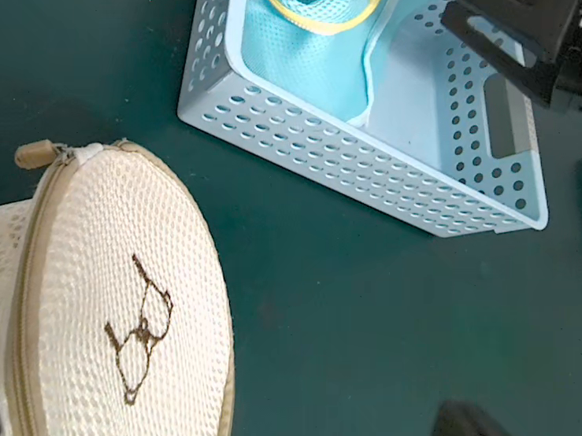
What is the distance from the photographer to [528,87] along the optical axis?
27.5cm

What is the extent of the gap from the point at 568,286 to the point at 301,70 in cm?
41.8

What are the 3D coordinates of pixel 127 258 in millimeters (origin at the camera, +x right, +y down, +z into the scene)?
(-72, 15, 227)

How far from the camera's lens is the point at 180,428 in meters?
0.25

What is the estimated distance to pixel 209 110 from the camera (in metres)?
0.31

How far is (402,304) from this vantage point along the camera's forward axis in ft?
1.43

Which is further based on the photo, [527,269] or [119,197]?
[527,269]

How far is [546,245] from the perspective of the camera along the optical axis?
600mm

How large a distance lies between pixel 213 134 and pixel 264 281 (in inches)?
3.76

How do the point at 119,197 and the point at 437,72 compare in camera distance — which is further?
the point at 437,72

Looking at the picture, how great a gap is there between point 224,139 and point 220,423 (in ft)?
0.53

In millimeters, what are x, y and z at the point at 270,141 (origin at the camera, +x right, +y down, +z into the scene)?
(-15, -49, 344)

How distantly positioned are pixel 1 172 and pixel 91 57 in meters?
0.09

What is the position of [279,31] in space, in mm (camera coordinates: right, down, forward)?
(-8, -106, 311)

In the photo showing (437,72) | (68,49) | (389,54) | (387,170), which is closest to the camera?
(68,49)

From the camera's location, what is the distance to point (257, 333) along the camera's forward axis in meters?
0.34

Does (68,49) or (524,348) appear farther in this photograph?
(524,348)

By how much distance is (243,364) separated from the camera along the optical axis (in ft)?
1.09

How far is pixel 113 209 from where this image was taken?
220 millimetres

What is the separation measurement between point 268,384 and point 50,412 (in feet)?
0.62

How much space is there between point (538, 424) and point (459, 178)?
0.20m

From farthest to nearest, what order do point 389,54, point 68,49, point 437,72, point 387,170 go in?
point 437,72
point 389,54
point 387,170
point 68,49

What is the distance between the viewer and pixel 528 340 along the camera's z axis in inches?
21.05
